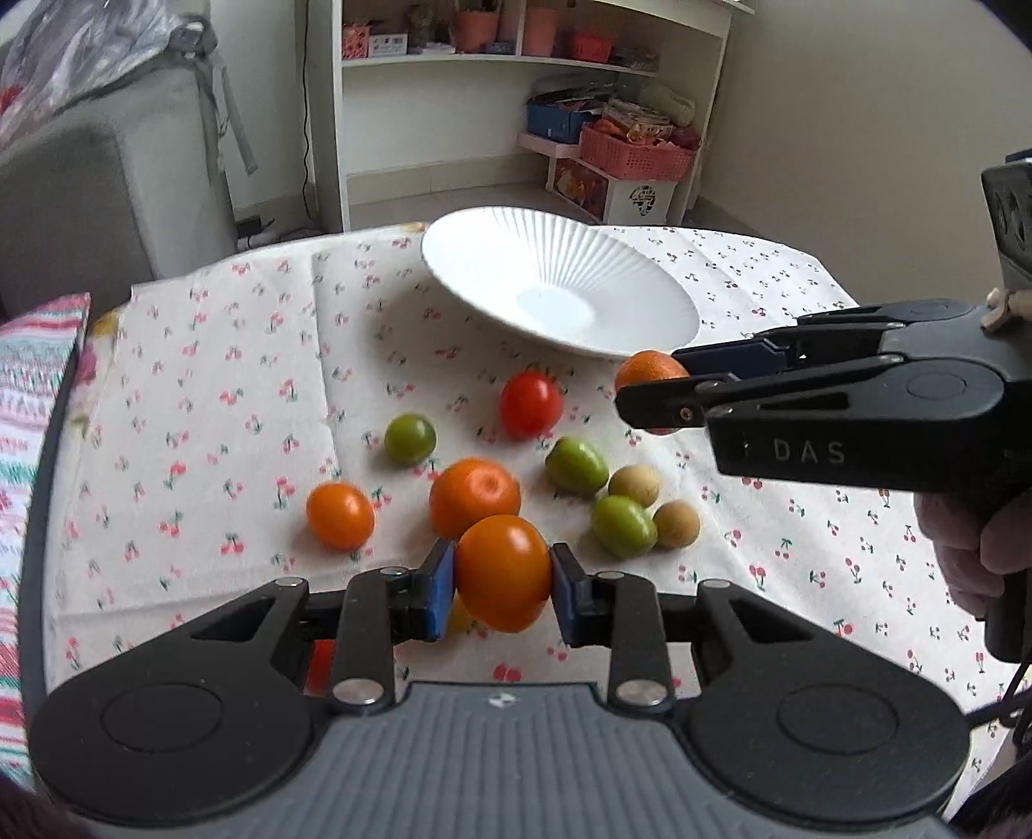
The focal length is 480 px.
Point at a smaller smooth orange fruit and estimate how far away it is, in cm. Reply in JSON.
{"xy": [342, 519], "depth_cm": 21.0}
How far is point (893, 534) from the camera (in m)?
0.25
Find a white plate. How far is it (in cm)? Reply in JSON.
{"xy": [546, 275], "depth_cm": 37.6}
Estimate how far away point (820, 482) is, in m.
0.10
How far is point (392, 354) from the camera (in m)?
0.31
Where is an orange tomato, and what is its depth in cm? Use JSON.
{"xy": [503, 566], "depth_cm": 13.3}
